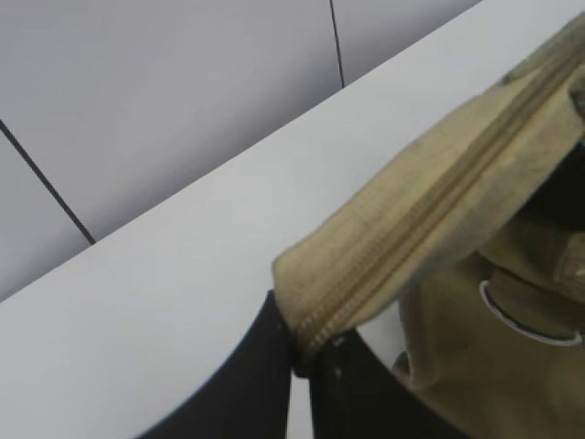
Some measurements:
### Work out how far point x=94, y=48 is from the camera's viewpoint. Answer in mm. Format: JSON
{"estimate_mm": 390}

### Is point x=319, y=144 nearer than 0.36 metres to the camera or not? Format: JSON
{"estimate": false}

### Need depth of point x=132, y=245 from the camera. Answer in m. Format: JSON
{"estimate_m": 0.435}

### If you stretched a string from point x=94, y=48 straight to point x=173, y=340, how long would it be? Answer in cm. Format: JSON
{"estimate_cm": 25.6}

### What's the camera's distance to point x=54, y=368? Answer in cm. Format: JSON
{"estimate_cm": 35.7}

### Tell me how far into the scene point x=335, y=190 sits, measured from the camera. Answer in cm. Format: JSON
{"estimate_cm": 43.2}

